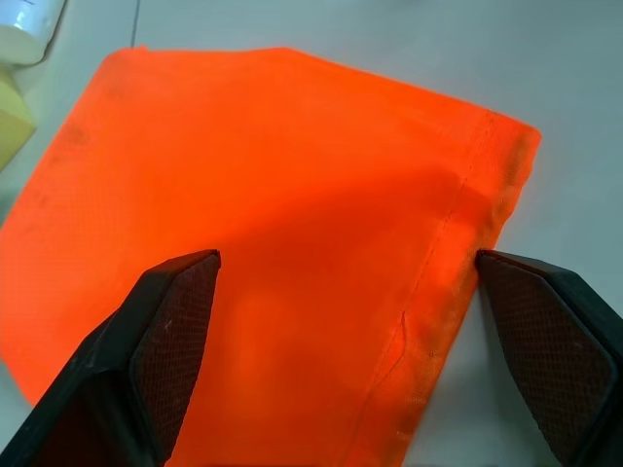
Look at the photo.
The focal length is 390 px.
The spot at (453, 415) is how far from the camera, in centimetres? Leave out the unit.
8.9
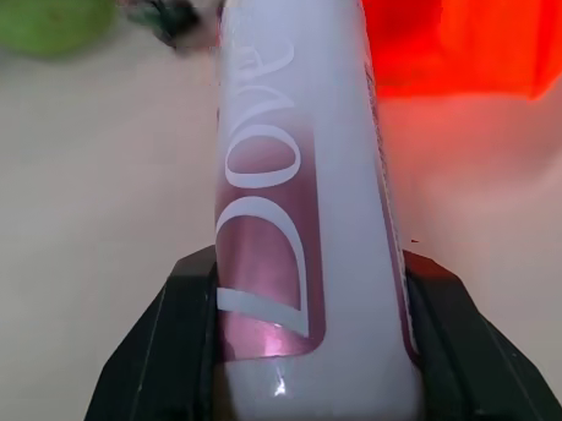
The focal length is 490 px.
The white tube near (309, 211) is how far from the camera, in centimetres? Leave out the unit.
7.5
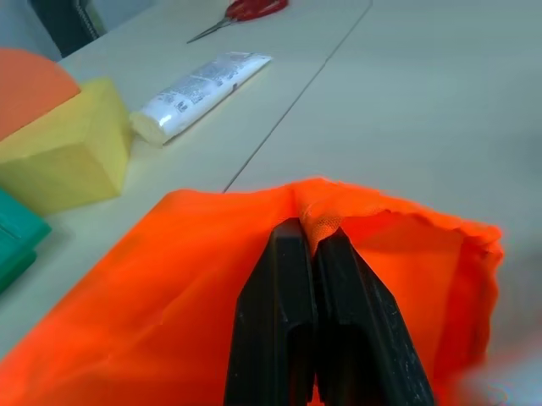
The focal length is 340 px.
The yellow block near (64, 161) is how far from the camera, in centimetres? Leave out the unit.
23.6
